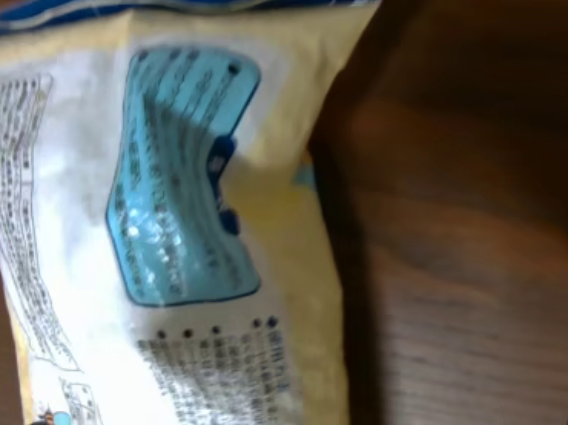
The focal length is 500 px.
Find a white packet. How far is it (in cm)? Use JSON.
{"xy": [151, 105], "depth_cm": 10.5}
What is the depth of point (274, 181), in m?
0.126
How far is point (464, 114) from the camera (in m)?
0.132
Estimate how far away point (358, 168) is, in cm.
14.4
